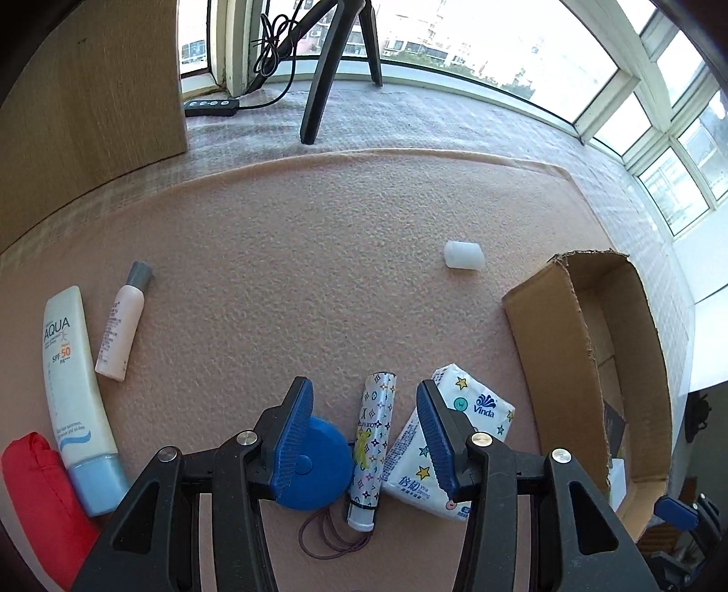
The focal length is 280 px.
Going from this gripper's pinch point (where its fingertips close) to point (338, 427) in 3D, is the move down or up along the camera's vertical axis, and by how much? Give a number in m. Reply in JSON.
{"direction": "down", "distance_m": 0.029}

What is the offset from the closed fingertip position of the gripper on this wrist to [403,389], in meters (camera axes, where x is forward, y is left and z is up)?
(0.027, -0.022, -0.011)

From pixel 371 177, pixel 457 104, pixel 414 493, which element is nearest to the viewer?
pixel 414 493

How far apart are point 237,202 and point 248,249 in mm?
43

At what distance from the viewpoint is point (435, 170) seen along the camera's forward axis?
0.240 metres

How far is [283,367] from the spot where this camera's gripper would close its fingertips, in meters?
0.047

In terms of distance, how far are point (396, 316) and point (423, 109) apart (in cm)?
30.6

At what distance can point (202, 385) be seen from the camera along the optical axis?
13.1cm

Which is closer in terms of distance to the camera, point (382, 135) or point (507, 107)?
point (382, 135)

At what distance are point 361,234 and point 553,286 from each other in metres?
0.133

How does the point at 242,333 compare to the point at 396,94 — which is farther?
the point at 396,94

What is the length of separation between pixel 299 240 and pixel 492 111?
0.466m

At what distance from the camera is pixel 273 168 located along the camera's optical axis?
0.195 metres

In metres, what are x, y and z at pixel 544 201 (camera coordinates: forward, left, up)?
(0.283, -0.226, 0.137)

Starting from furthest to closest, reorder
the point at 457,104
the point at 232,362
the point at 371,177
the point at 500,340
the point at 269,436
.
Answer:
the point at 457,104, the point at 371,177, the point at 500,340, the point at 232,362, the point at 269,436

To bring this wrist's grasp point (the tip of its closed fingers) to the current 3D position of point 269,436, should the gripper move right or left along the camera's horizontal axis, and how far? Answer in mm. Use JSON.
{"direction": "left", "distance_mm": 30}

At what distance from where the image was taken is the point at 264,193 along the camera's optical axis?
185 millimetres

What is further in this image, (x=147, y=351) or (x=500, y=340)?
(x=500, y=340)

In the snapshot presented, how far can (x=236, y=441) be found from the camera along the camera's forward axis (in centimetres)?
7.4

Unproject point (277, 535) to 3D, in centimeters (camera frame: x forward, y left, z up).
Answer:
(10.9, 4.7, -12.2)

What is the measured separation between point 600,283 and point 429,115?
0.965 feet

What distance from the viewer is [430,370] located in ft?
0.544

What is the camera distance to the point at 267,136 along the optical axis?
0.212m

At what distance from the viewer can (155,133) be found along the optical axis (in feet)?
0.503

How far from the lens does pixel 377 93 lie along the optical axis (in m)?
0.293

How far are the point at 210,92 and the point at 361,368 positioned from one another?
14.11 inches

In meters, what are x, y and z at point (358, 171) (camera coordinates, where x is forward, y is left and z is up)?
(0.214, 0.006, 0.115)
